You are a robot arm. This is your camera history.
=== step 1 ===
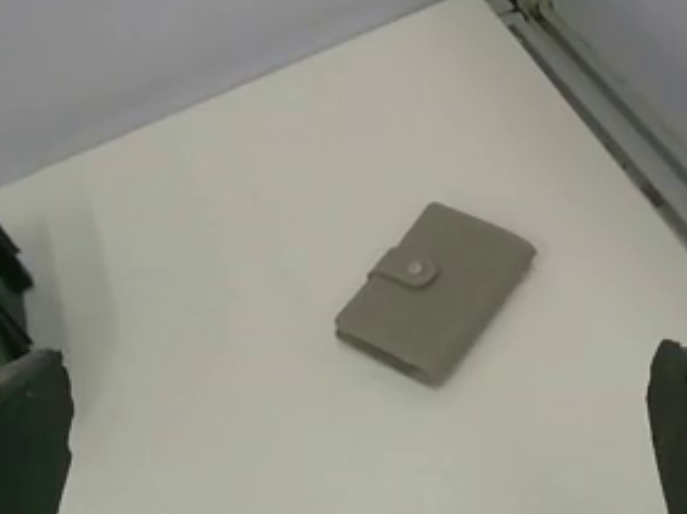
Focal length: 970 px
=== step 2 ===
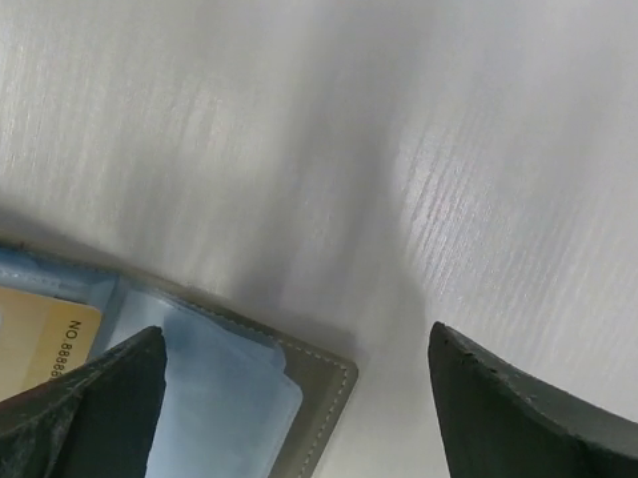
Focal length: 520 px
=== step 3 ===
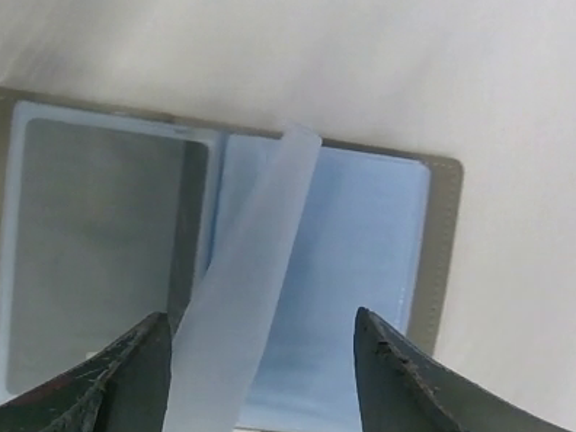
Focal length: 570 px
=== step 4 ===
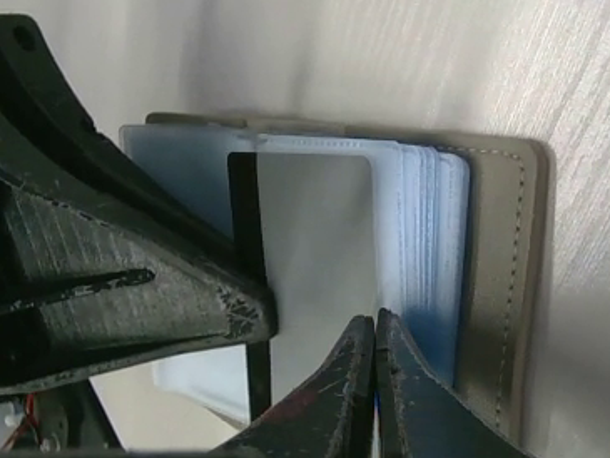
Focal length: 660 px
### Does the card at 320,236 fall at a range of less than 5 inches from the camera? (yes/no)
no

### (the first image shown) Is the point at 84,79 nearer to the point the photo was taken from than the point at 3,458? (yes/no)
no

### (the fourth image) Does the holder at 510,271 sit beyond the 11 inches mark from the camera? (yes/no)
no

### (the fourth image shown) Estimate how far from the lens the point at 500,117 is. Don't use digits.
five inches

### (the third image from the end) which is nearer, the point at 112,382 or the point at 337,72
the point at 112,382

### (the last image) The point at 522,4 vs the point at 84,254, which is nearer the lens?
the point at 522,4

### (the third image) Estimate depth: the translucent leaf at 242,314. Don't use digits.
seven inches

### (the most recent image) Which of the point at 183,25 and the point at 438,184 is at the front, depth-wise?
the point at 438,184

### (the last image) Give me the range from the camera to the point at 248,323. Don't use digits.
seven inches

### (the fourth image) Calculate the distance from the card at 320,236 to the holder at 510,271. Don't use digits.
two inches

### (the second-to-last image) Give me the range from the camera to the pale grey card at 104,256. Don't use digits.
seven inches

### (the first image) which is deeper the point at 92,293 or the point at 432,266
the point at 92,293

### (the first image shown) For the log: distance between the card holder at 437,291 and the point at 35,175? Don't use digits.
fifteen inches

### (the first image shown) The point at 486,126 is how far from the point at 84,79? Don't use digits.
thirteen inches

